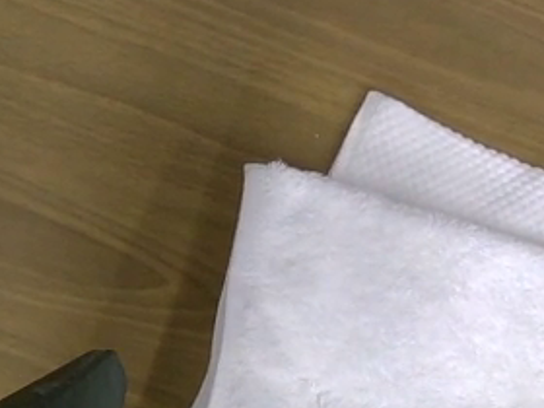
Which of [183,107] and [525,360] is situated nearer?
[525,360]

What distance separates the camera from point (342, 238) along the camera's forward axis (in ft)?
0.988

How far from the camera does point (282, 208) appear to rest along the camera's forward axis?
30.1cm

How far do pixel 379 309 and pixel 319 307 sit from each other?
0.080 ft

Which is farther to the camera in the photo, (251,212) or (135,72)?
(135,72)

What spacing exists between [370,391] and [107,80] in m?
0.170

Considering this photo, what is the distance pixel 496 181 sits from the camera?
327 mm

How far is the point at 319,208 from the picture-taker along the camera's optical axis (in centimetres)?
30.3

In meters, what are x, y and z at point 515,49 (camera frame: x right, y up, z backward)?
(0.111, 0.070, -0.343)

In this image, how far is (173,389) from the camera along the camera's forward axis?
317 mm

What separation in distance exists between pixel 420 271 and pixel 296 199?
0.057 m

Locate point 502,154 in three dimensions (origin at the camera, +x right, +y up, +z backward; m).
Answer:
(0.103, 0.023, -0.335)

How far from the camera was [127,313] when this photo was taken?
32.0 cm

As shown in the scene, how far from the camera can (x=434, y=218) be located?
304 mm

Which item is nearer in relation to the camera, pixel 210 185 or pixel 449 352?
pixel 449 352

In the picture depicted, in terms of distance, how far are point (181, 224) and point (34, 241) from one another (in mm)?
60

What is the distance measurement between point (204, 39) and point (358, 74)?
0.068 metres

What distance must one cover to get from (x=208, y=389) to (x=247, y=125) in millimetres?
118

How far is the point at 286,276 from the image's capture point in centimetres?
29.5

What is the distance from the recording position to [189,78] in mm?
335

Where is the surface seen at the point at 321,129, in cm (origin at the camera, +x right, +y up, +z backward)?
(2.2, 3.2, -33.4)
